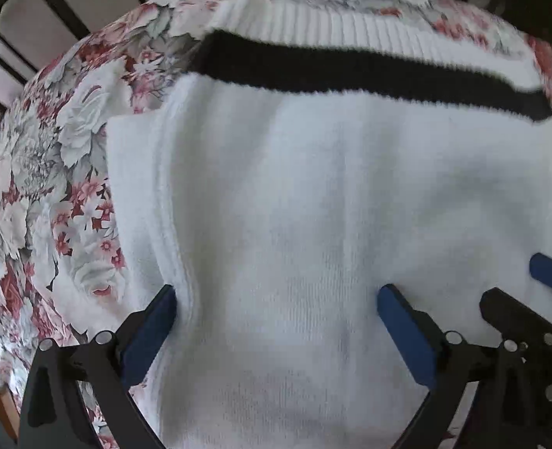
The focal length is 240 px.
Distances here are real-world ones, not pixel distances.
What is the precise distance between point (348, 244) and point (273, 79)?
0.344 feet

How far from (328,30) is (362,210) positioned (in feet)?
0.43

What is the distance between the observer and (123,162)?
0.377ft

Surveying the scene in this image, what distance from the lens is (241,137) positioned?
119mm

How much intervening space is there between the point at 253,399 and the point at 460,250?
139 millimetres

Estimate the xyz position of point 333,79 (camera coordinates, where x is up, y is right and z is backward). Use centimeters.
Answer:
(8.8, 3.4, -12.1)

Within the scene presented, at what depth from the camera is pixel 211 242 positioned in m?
0.12

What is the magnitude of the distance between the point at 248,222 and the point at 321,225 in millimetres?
35

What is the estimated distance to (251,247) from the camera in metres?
0.12

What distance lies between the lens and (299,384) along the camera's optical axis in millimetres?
102

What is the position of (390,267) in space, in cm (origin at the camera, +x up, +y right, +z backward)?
(-2.2, 5.8, -11.0)

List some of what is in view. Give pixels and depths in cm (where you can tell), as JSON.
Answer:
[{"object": "white knit garment", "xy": [320, 199], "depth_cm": 11.3}, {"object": "floral cloth", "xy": [48, 184]}]

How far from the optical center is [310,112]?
0.385 ft

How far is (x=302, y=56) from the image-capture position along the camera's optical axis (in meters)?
0.13

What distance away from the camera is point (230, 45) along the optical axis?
0.13 meters

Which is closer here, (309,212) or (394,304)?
(394,304)

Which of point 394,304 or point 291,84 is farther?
point 291,84
